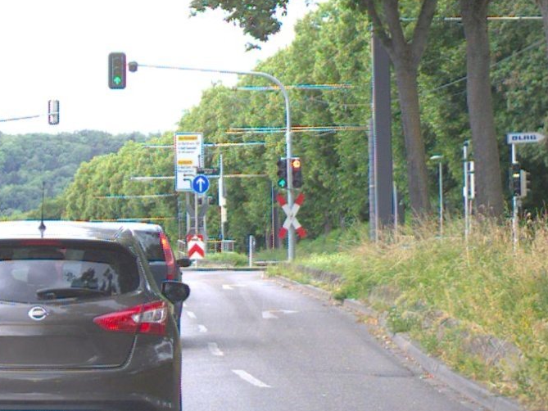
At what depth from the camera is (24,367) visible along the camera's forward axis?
16435mm

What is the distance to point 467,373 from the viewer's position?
2715cm

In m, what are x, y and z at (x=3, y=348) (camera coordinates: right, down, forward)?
(-1.59, 0.83, 16.44)

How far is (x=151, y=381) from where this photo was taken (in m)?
16.5

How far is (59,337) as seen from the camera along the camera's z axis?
53.9ft

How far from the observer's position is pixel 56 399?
1638 cm

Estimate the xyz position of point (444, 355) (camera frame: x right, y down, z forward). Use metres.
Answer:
(1.80, 1.59, 29.91)

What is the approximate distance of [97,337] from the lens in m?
16.4

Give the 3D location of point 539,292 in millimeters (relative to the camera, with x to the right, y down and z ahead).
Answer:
(2588, 845, 27533)

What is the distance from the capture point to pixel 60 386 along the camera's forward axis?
644 inches

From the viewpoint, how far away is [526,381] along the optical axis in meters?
23.2

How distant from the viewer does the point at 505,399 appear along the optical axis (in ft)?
76.3
